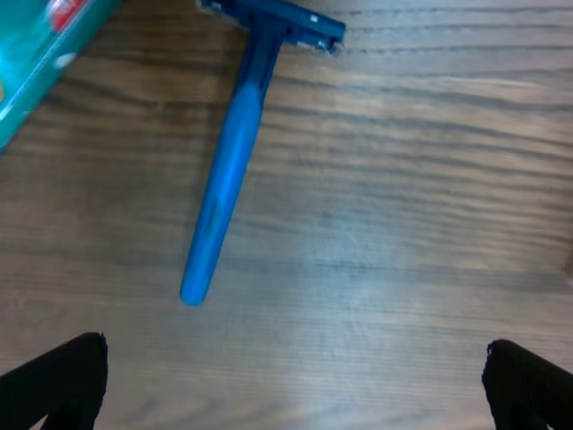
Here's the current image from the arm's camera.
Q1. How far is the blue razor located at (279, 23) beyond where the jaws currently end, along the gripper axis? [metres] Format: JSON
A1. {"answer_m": 0.049}

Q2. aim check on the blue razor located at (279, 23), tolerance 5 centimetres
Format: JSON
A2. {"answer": false}

